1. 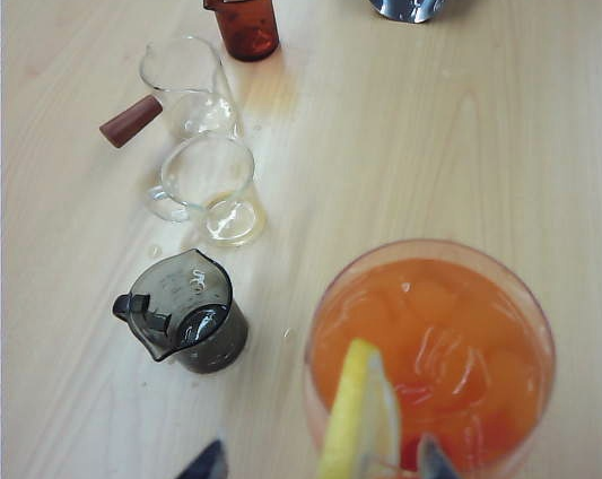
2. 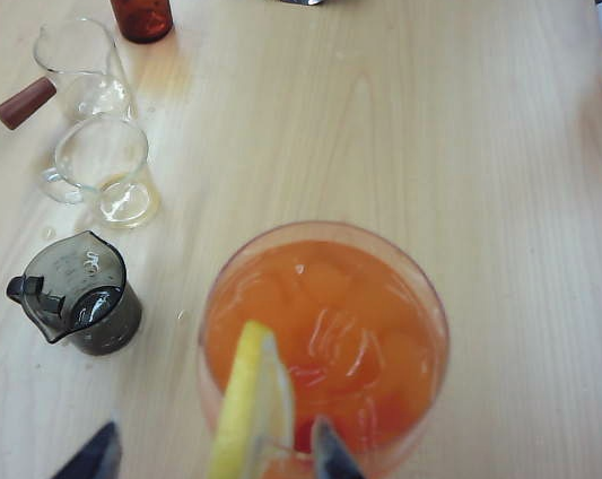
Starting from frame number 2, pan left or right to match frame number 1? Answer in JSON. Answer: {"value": "left"}
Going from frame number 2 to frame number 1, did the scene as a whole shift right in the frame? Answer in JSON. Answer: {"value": "yes"}
